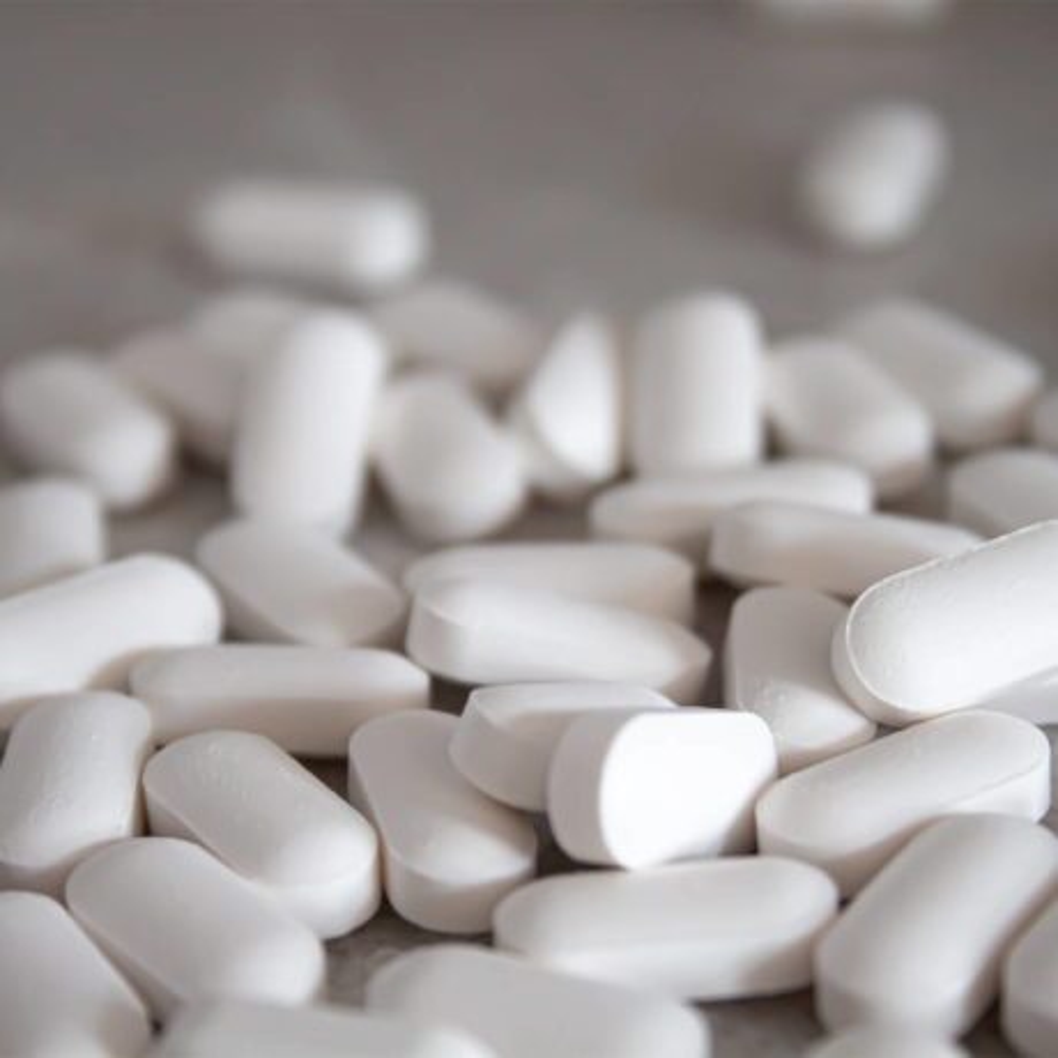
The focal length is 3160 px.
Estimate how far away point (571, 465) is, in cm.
20.6
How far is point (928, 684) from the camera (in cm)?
17.1
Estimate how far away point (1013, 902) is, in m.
0.159
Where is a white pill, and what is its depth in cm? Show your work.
Pixel: (677, 925)
Edge pixels: (495, 928), (833, 918)
Size in the image = sqrt((833 - 495)^2 + (928 - 918)^2) = 338 px
True size: about 1.7 cm
Depth = focal length * true size / size in the image = 3160 * 1.7 / 338 = 15.9 cm
